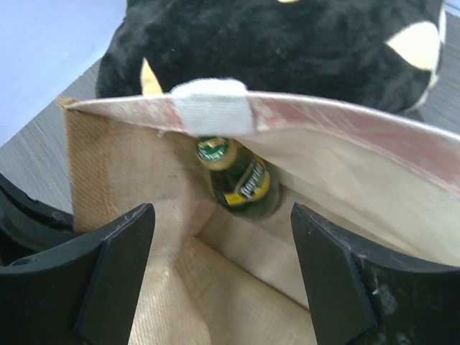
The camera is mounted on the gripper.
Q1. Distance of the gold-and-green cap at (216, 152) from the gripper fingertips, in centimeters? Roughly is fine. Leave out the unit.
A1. 6

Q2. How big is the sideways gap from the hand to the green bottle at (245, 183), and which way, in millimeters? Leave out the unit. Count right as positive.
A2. 19

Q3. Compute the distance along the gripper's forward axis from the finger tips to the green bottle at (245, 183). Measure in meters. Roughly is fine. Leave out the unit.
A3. 0.07

